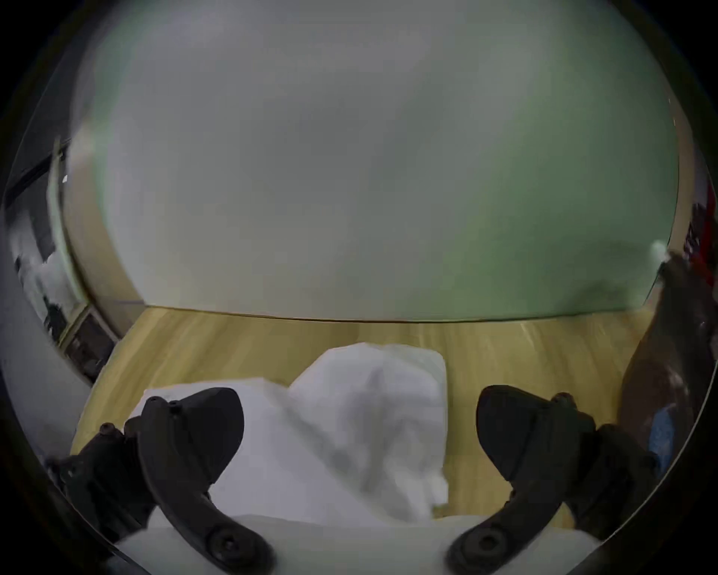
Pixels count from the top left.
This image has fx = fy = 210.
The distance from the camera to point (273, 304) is thirty-one centimetres.
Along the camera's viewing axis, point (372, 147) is sixteen centimetres out.
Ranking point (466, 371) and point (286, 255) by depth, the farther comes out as point (286, 255).
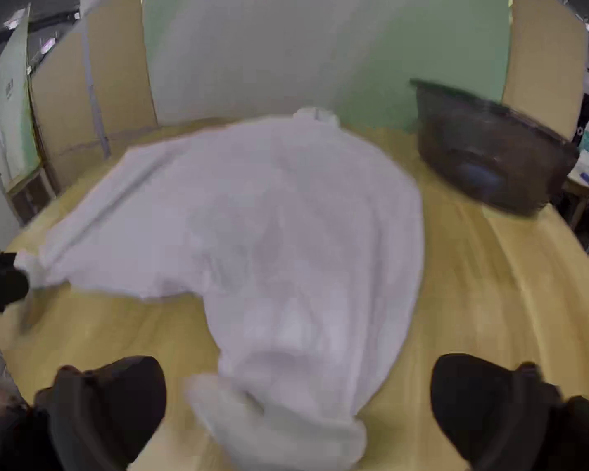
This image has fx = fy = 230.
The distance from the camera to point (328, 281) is nineteen centimetres.
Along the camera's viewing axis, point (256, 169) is thirty-five centimetres out.
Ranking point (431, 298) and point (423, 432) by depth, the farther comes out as point (431, 298).
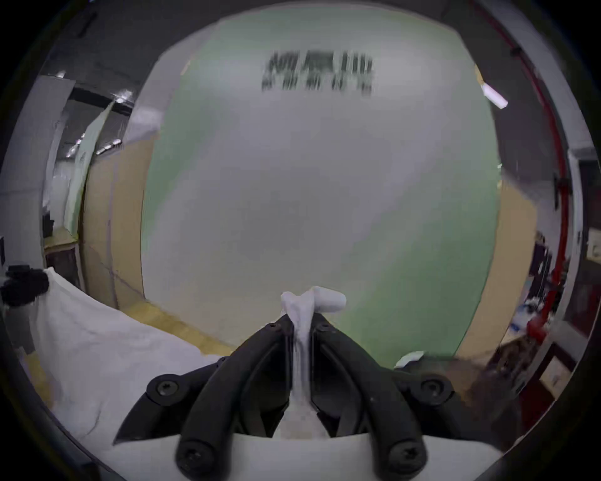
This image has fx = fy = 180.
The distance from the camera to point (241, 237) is forty-one centimetres.
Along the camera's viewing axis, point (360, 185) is thirty-five centimetres out.
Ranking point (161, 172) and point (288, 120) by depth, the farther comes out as point (161, 172).
